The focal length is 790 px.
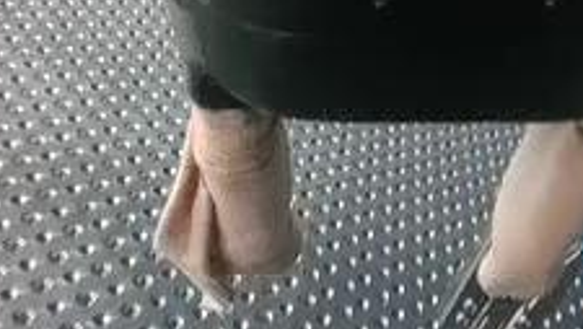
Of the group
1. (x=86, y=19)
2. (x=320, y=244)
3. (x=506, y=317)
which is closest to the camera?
(x=506, y=317)

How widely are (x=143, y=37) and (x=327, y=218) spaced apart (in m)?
0.207

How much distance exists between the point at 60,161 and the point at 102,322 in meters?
0.114

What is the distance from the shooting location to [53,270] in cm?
37.7

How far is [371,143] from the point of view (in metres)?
0.553

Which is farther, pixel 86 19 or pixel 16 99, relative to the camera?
pixel 86 19

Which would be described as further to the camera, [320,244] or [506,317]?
[320,244]

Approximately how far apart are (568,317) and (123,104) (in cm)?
30.5

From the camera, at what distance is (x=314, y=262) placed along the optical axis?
0.434m

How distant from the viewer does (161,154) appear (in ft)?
1.557

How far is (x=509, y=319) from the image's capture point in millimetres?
263

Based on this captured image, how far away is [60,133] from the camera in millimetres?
463

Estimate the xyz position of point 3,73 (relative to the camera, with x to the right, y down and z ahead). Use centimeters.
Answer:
(-17.1, -5.4, 49.0)

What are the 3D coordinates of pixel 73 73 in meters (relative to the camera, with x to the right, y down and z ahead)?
(-0.137, -0.057, 0.514)

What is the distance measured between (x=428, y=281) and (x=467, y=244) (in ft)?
0.189

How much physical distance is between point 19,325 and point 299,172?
0.670 ft

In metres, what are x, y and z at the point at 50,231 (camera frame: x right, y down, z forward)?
(-0.118, 0.033, 0.397)

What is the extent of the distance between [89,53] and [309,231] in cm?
20.1

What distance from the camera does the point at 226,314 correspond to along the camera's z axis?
38.7cm

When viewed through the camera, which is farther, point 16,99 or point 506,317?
point 16,99

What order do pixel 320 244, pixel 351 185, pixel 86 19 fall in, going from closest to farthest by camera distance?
pixel 320 244 → pixel 351 185 → pixel 86 19

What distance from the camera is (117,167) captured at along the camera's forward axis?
455 mm

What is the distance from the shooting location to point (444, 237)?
48.9 cm
